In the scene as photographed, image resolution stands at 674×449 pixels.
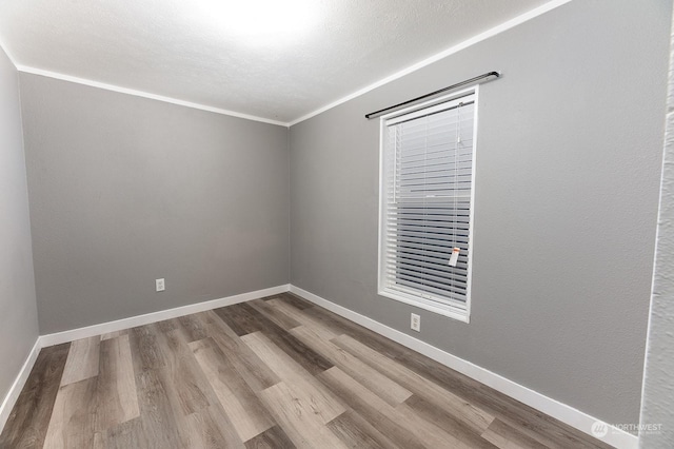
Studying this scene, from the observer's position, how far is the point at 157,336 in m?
2.49

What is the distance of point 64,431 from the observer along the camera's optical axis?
1469 mm

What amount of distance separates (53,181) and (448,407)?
348 cm

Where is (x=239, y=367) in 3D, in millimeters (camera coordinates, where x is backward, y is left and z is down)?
(-2047, 734, 1075)

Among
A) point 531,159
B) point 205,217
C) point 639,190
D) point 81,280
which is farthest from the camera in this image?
point 205,217

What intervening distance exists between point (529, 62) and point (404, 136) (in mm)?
965

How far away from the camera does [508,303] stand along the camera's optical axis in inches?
68.0

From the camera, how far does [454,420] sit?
1.55m

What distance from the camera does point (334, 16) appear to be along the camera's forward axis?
5.27 ft

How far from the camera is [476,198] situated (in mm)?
1855

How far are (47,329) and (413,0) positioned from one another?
3.69 m

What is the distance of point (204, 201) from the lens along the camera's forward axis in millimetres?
3064

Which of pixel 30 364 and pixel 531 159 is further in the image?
pixel 30 364

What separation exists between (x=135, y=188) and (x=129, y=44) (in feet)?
4.30

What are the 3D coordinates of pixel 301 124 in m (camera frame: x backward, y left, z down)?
(-3.42, 0.44, -1.25)

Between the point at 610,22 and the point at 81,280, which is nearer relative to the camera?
the point at 610,22

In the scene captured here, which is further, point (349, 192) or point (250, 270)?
point (250, 270)

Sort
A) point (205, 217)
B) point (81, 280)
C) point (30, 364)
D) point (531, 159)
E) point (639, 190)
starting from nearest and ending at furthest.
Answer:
point (639, 190) < point (531, 159) < point (30, 364) < point (81, 280) < point (205, 217)

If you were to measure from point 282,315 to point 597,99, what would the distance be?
117 inches

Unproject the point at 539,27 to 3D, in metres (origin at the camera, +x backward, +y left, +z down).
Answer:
(-1.54, -1.15, -1.12)

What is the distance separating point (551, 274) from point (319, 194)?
2.27 metres

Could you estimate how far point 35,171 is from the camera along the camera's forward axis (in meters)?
2.24

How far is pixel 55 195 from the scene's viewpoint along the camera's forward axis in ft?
7.61
